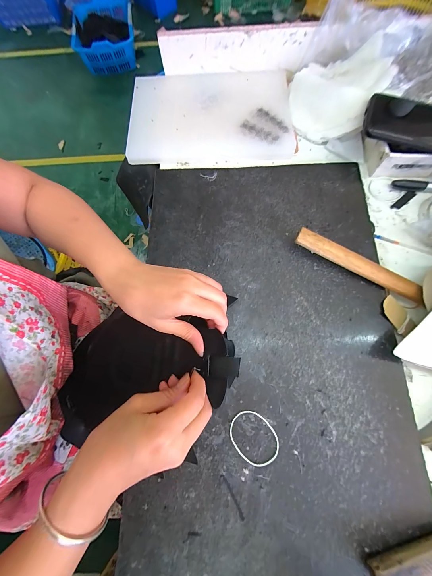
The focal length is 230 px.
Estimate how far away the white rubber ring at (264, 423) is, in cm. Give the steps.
Endpoints: (254, 411), (254, 467)
Physical span ≈ 6.6 cm
Span in the image = 467 - 411 = 56 px
Depth = focal length · physical span / span in the image = 230 · 6.6 / 56 = 27.1 cm
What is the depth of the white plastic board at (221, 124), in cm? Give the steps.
Endpoints: (129, 122), (290, 115)
Physical span ≈ 30.3 cm
Span in the image = √((290 - 129)² + (122 - 115)²) = 161 px
Depth = focal length · physical span / span in the image = 230 · 30.3 / 161 = 43.3 cm
